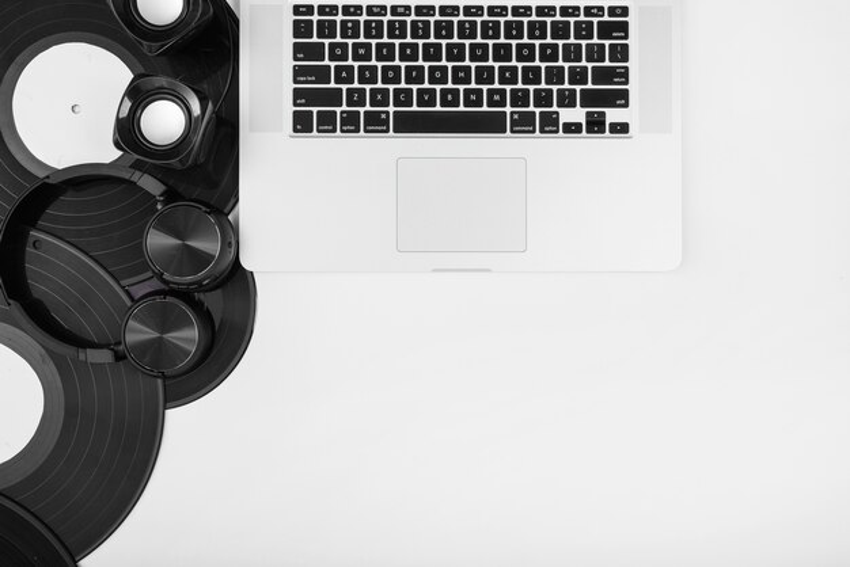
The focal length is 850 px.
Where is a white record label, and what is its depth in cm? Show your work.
Location: (71, 105)
Edges: (52, 166), (88, 44)
Size in pixels = √((88 - 52)² + (166 - 44)²) = 127 px
Real size ≈ 10.4 cm
Distance = focal length · real size / size in pixels = 850 · 10.4 / 127 = 69.6 cm
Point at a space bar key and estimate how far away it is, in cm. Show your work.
Location: (450, 122)
Edges: (393, 121), (507, 122)
Size in pixels = √((507 - 393)² + (122 - 121)²) = 114 px
Real size ≈ 9.0 cm
Distance = focal length · real size / size in pixels = 850 · 9.0 / 114 = 67.1 cm
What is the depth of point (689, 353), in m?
0.692
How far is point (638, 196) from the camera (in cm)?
67.2
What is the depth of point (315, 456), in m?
0.690
